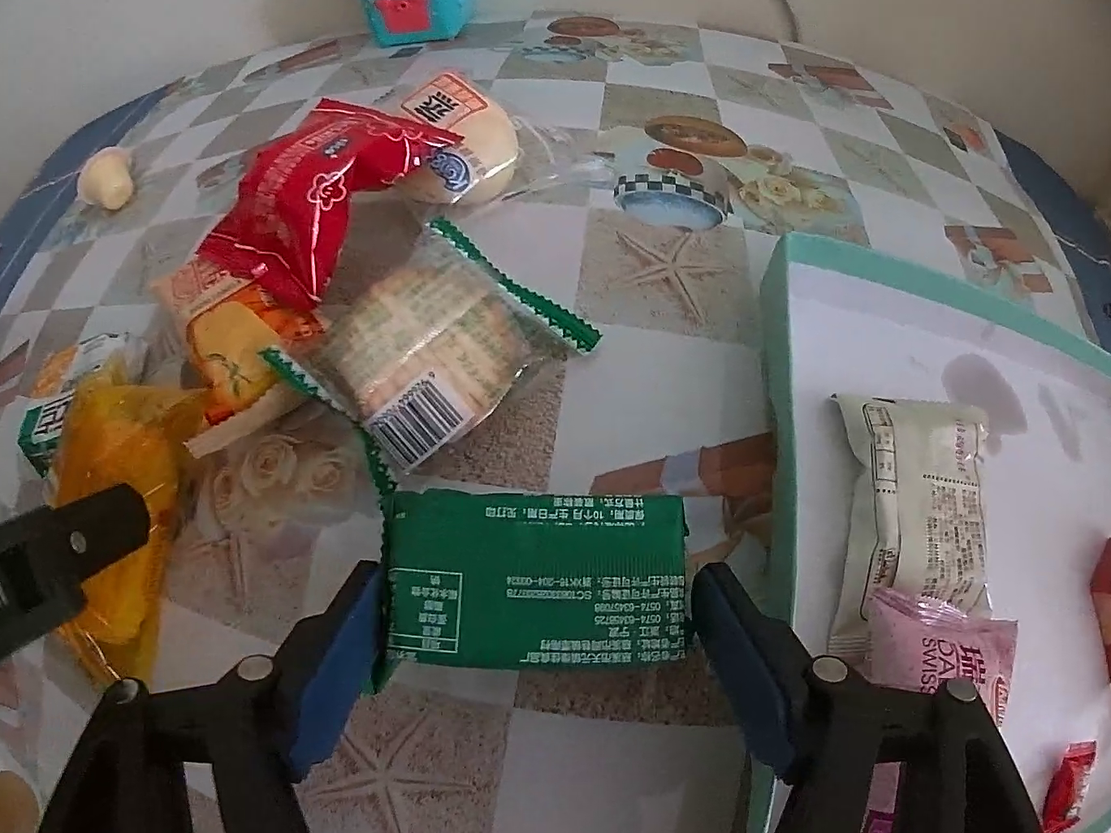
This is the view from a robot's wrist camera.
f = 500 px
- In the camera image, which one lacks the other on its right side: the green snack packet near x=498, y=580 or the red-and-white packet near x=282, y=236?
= the green snack packet
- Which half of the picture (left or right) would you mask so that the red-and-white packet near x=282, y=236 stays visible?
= right
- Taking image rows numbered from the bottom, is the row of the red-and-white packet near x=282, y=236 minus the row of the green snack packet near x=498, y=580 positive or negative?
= positive
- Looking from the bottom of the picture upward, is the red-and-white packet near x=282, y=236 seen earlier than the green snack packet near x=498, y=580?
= no
